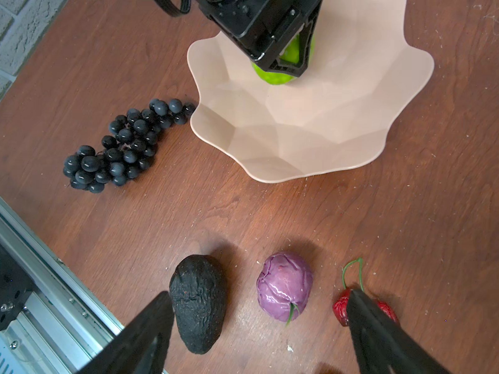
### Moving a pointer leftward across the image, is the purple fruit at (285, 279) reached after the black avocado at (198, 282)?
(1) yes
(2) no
2

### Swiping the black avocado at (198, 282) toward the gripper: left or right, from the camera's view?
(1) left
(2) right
2

